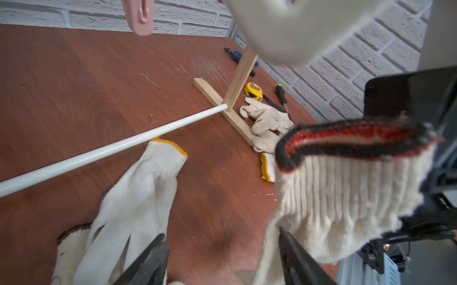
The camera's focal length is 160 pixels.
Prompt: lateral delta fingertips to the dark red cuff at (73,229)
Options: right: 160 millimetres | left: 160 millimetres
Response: left: 160 millimetres

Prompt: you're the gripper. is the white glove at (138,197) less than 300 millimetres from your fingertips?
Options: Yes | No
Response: Yes

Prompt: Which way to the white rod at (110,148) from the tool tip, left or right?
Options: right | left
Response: left

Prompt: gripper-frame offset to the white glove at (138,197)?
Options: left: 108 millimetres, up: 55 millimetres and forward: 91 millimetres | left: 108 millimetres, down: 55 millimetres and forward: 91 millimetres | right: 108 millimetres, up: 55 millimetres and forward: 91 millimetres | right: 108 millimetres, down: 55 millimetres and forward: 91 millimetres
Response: left: 108 millimetres, down: 55 millimetres and forward: 91 millimetres

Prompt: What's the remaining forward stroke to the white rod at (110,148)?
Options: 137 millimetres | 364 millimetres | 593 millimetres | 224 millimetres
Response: 137 millimetres

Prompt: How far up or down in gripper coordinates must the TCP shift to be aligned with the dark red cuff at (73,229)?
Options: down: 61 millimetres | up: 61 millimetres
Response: down: 61 millimetres

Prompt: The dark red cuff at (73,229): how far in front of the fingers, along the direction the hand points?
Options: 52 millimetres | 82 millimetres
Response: 52 millimetres

